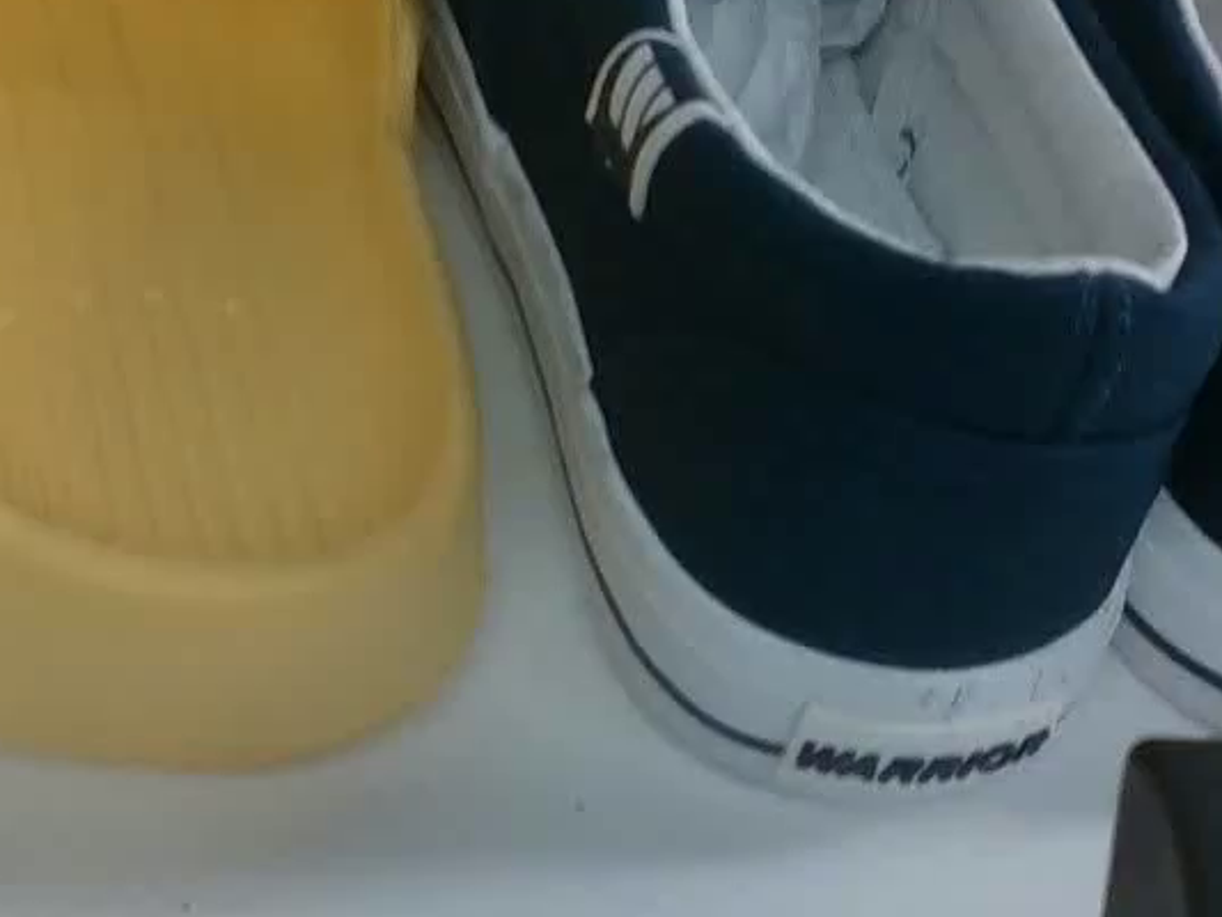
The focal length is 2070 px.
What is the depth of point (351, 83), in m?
0.281
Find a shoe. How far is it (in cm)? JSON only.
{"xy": [865, 257], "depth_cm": 20.2}
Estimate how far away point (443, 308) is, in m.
0.255
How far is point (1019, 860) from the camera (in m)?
0.242
